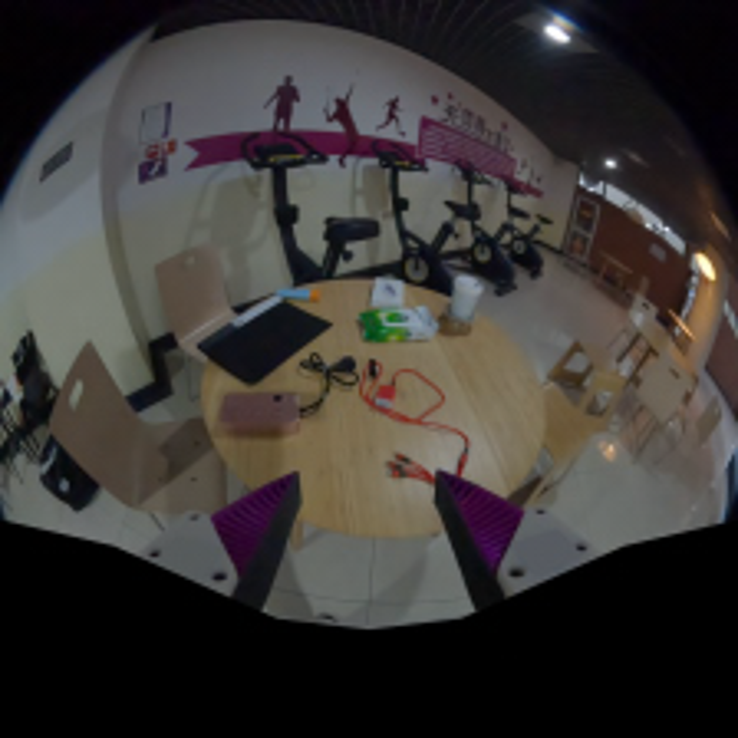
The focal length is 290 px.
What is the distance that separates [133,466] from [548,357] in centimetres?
292.9

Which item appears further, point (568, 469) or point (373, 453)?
point (568, 469)

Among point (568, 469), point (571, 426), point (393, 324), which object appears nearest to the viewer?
point (393, 324)

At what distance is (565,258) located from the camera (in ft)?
18.217

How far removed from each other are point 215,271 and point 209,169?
32.26 inches

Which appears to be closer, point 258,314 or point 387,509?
point 387,509

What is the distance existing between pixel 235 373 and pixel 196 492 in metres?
0.468

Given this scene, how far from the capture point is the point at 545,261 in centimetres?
475.9

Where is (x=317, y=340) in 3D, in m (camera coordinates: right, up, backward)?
(-0.136, 0.071, -0.755)

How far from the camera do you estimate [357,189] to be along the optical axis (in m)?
2.178

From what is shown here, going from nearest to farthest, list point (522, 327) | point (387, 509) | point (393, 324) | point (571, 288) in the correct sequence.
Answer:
point (387, 509) → point (393, 324) → point (522, 327) → point (571, 288)

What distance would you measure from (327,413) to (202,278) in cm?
117.7

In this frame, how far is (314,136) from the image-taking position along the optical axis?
1.614 metres

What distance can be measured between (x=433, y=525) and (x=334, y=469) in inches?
7.79

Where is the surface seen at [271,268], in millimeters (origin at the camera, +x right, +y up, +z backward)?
(-787, 803, -2142)

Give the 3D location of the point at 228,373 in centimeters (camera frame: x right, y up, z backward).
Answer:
(-33.3, -1.4, -62.9)

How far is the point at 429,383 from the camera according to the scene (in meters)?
0.671

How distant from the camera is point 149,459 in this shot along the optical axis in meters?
0.769

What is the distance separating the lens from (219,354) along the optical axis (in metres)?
0.666

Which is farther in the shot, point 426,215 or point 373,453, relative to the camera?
point 426,215

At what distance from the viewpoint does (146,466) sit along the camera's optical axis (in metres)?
0.746

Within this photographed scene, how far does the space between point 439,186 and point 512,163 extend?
2.028 meters

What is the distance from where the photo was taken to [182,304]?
119.8 cm
